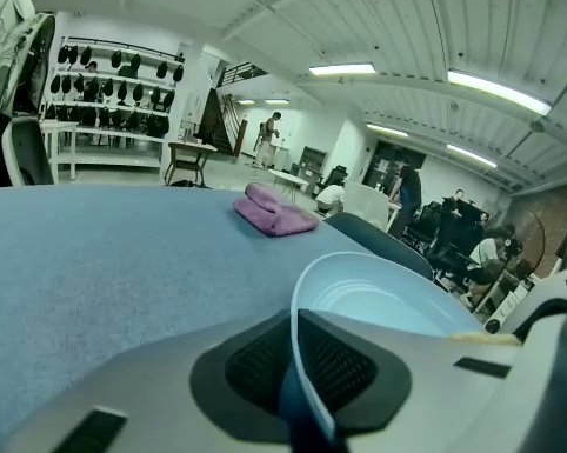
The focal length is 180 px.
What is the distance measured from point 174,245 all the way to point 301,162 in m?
4.431

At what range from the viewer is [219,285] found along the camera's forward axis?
0.150m

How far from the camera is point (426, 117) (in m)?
2.532

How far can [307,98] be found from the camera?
3.777 meters

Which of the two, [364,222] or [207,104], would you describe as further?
[207,104]

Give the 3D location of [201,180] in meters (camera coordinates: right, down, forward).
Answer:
(-1.185, -0.658, 2.384)

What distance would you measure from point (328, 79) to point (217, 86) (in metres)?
3.328

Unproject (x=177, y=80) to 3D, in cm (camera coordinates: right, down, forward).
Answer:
(-159.1, -213.2, 191.2)

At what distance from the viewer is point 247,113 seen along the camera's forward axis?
4.738m

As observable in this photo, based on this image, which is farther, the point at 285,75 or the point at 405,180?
the point at 285,75

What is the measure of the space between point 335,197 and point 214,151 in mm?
1937

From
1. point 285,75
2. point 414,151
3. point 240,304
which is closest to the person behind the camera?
point 240,304

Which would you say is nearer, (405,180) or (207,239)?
(207,239)

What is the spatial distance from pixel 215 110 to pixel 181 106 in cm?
228.7

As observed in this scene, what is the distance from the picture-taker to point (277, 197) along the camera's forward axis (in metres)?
0.305

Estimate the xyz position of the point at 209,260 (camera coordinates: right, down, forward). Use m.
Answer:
(-0.076, 0.036, 0.174)

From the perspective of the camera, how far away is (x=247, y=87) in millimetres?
3959

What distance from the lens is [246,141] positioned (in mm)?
4903

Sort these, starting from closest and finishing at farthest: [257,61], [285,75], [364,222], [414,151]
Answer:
[364,222]
[257,61]
[285,75]
[414,151]

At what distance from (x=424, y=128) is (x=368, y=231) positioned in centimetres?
435.2

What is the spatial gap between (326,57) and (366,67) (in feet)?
3.201

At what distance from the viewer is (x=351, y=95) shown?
311.9 centimetres

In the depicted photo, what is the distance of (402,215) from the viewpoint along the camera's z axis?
2.405 m
